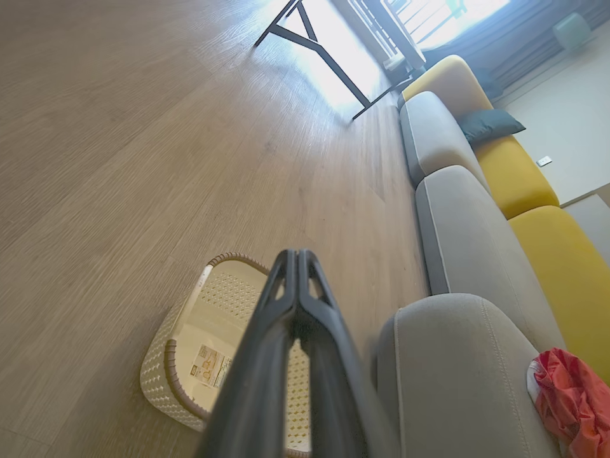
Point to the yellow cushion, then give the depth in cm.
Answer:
[588,305], 137.0 cm

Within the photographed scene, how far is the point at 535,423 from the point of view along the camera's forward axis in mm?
536

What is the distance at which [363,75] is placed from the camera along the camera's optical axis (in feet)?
7.833

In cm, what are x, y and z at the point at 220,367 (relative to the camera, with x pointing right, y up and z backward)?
(-14.6, -24.0, -54.5)

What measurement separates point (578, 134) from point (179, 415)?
125.01 inches

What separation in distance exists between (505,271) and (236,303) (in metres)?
1.038

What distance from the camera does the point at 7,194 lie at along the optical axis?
17.60 inches

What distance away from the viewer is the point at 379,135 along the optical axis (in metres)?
1.956

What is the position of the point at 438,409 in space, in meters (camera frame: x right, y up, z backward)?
(0.263, -0.357, -0.616)

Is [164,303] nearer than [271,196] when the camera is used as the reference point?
Yes

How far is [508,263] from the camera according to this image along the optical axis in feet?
3.908

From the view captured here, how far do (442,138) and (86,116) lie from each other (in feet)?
6.347

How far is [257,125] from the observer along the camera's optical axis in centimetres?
100.8

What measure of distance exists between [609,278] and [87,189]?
6.765 feet

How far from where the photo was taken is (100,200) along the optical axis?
1.785 feet

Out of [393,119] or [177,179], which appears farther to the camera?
[393,119]

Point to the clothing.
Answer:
[579, 408]

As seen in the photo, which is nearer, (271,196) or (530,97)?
(271,196)

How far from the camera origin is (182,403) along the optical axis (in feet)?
1.168
